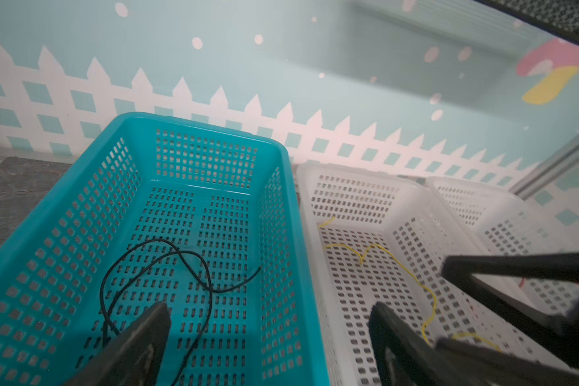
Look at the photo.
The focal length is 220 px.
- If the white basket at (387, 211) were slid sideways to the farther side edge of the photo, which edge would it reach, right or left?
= left
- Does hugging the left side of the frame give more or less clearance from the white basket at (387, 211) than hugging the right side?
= more
